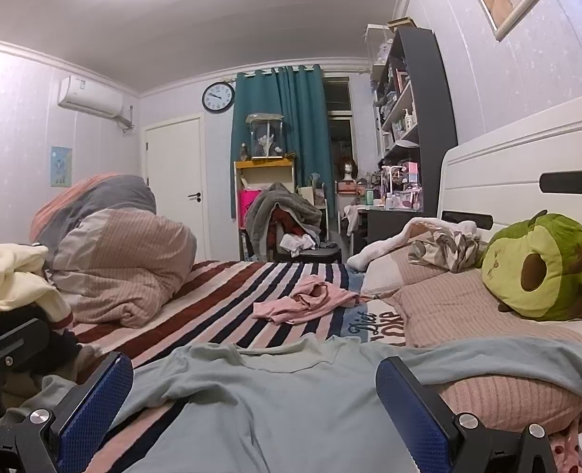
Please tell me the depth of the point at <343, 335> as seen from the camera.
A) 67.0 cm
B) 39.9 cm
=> A
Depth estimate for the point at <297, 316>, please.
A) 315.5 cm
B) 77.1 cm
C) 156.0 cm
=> B
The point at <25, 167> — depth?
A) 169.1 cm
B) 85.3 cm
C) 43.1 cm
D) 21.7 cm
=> A
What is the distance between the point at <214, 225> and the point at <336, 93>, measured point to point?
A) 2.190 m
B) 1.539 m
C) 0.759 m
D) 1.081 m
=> A
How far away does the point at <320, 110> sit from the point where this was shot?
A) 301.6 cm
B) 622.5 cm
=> A
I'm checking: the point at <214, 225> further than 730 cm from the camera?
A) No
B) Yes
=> A
